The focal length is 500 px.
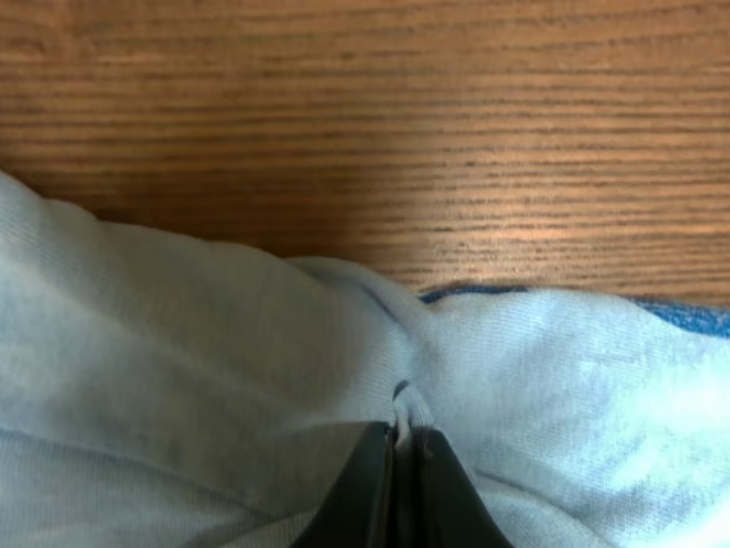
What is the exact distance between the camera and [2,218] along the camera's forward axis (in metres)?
0.104

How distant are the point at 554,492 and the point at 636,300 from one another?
0.048 metres

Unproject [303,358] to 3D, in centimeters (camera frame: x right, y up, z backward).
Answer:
(-1.3, -1.8, -10.6)

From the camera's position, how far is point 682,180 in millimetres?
110

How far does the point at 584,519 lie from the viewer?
104mm

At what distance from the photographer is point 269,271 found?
4.21 inches

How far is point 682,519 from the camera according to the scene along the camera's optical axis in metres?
0.103

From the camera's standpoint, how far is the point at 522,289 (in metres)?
0.111

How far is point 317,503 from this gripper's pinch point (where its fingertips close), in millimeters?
24

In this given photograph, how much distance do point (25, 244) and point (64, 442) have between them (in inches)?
1.61

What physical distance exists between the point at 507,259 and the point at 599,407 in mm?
38

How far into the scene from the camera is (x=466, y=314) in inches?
4.19

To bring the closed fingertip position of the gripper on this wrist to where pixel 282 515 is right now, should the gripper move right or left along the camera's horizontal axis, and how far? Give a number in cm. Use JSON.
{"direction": "left", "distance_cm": 2.5}

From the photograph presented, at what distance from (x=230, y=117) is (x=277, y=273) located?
0.036 meters

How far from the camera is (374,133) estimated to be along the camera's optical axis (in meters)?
0.111

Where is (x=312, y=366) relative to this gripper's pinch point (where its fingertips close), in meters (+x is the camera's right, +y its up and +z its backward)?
(-0.019, 0.015, -0.010)

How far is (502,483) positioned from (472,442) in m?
0.012

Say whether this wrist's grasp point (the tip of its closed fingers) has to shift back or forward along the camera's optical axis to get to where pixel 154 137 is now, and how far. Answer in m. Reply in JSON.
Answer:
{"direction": "forward", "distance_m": 0.017}

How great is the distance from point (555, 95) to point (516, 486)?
0.292 ft

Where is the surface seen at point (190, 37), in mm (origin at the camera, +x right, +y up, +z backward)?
(-38, 52, -112)

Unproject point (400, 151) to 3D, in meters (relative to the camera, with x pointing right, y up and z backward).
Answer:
(0.008, 0.028, -0.111)

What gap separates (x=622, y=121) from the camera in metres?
0.110
